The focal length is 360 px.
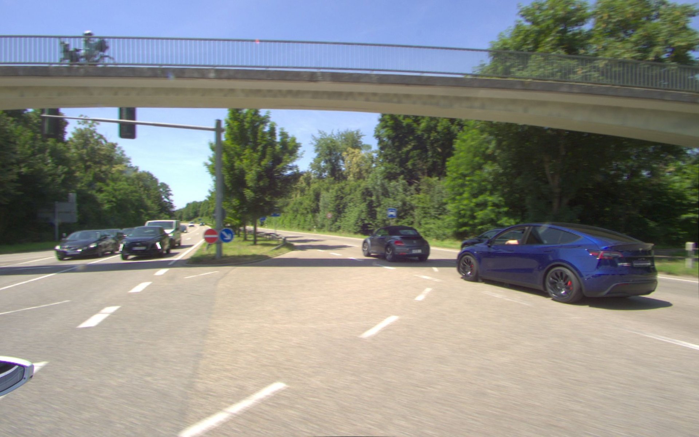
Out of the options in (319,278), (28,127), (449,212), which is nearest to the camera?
(319,278)

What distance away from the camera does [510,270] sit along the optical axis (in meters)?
8.56

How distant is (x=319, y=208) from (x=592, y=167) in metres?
44.6

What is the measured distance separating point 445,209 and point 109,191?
57.7 meters

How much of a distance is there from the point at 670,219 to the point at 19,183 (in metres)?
51.3

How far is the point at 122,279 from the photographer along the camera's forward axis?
1009 centimetres

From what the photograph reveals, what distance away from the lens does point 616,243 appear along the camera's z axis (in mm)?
6658

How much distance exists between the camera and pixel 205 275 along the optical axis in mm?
10348

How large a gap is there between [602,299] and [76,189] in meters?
55.0

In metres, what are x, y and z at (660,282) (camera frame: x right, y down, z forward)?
(5.67, 1.00, 6.53)

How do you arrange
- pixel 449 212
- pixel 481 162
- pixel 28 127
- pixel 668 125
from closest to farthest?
pixel 668 125, pixel 481 162, pixel 449 212, pixel 28 127

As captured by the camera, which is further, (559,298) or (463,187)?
(463,187)

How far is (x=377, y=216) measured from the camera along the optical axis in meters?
37.0

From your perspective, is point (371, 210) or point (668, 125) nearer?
point (668, 125)

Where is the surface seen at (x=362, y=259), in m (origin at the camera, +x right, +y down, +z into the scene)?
(0.57, 1.48, 16.00)

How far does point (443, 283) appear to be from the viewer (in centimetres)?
951

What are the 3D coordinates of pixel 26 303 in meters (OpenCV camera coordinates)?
(-6.54, 1.52, 7.23)

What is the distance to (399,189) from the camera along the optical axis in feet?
114

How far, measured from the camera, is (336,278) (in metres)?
10.0

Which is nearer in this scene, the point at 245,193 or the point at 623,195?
the point at 245,193

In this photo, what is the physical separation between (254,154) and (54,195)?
31.4m

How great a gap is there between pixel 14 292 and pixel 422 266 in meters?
11.9

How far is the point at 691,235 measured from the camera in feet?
88.2
